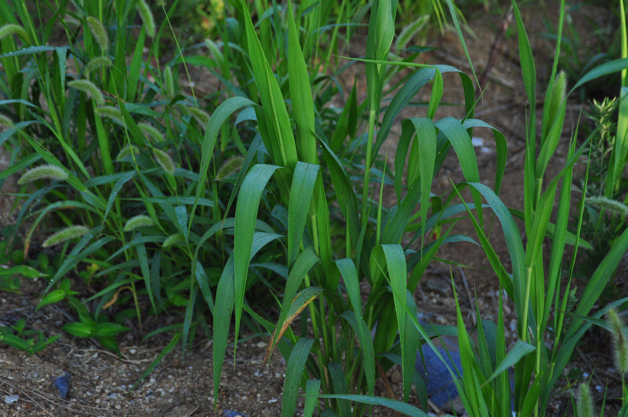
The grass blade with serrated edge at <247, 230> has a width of 19 mm.
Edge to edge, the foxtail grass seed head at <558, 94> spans 12 mm.
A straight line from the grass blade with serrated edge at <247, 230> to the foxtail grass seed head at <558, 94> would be 306 mm long.
